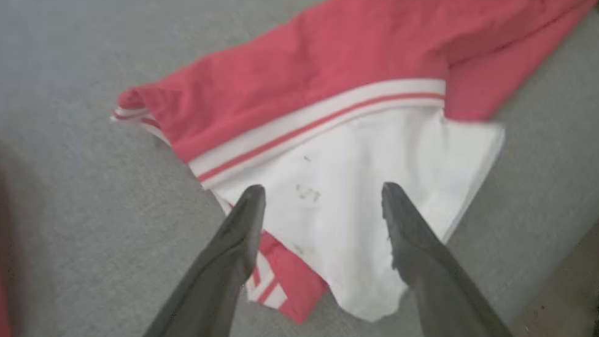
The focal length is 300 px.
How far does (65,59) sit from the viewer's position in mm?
222

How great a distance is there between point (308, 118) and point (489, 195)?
126mm

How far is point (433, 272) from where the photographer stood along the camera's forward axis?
0.227ft

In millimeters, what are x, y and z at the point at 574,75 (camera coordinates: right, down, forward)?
(214, -73, 211)

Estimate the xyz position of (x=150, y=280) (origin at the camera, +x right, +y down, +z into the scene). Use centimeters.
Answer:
(-7.8, 5.9, 16.2)

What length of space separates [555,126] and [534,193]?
0.183ft

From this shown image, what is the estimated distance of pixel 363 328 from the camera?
6.30 inches

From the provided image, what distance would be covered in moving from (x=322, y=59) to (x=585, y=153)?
20.4cm

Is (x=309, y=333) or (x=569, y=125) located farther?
(x=569, y=125)

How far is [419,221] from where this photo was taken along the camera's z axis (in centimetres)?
8.3

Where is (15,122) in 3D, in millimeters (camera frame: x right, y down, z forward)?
(-186, -30, 202)

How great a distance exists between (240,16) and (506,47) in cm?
19.6

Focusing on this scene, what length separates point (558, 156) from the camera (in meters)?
0.195

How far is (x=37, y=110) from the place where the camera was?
0.205 m

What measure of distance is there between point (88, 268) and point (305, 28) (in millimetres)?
186

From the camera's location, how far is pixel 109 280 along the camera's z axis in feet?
0.532

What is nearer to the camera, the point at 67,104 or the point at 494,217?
the point at 494,217

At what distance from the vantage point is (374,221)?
0.158 meters

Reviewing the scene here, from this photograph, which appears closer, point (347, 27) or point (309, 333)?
point (309, 333)

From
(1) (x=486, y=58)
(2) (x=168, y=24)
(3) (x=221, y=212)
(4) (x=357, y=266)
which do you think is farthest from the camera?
(2) (x=168, y=24)

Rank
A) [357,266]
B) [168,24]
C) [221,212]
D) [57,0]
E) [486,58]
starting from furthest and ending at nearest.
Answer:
[57,0] > [168,24] > [486,58] > [221,212] > [357,266]

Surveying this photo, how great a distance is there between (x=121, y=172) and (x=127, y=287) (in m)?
0.066

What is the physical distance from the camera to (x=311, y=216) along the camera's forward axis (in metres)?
0.160
